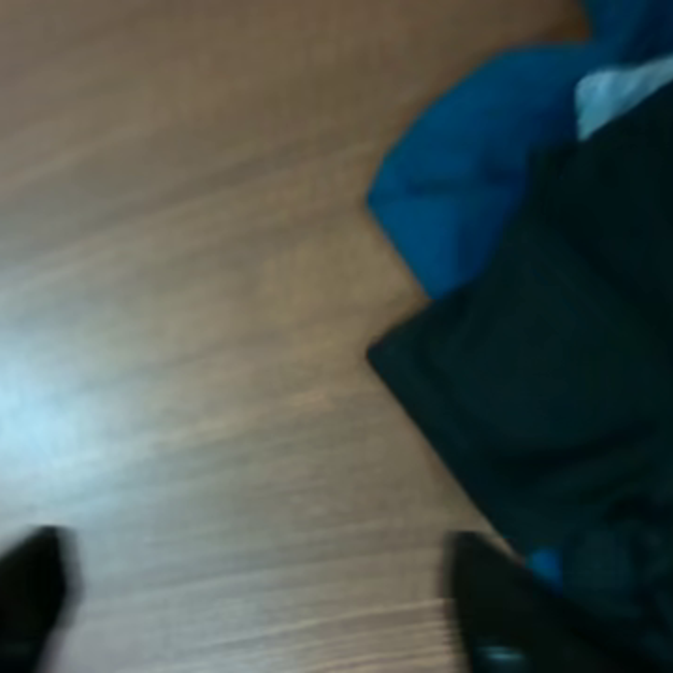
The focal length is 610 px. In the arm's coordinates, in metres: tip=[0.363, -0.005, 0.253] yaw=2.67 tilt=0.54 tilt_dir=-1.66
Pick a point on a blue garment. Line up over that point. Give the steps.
Blue garment: at (470, 178)
Where the gripper would land: (361, 426)
Error right in the picture ≈ 0.062 m
Error up in the picture ≈ 0.138 m
Picture right, in the arm's axes = (cos(yaw), sin(yaw)) = (cos(2.67), sin(2.67)) = (-0.891, 0.454)
Picture up, in the arm's axes = (-sin(yaw), cos(yaw)) = (-0.454, -0.891)
Move = error right * picture right + error up * picture up = 0.062 * (-0.891, 0.454) + 0.138 * (-0.454, -0.891) = (-0.118, -0.095) m
Goal = tip + move = (0.363, -0.005) + (-0.118, -0.095) = (0.245, -0.100) m
Distance to move = sqrt((-0.118)^2 + (-0.095)^2) = 0.151 m
Lined up to begin with (within 0.02 m)? 0.151 >= 0.02, so no
